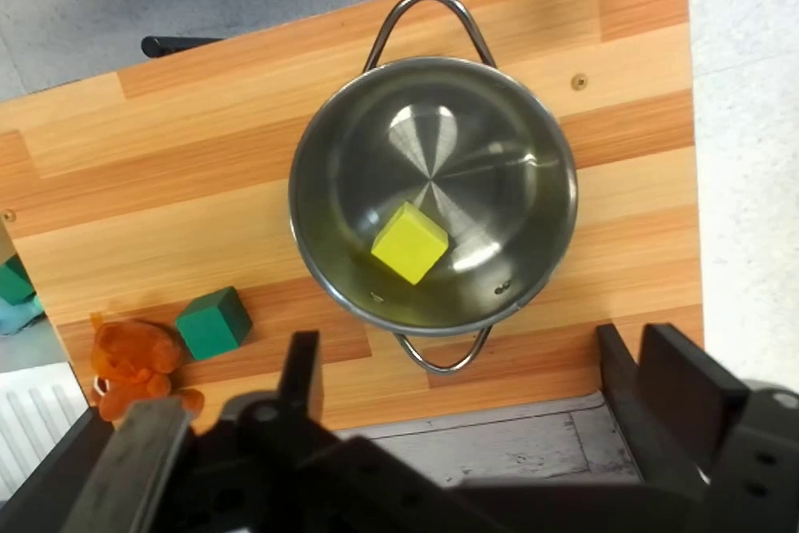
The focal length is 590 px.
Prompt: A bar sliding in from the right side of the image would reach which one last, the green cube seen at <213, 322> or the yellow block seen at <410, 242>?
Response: the green cube

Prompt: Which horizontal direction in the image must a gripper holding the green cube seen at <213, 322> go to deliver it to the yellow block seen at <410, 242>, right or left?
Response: right

